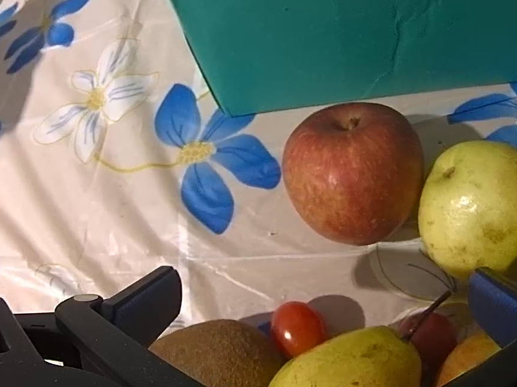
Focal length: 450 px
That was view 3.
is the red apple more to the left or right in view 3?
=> right
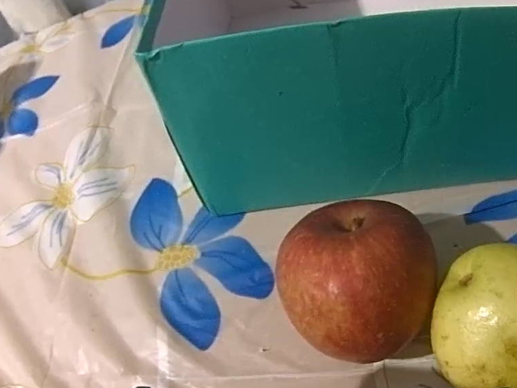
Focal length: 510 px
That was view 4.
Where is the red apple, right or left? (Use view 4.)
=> right
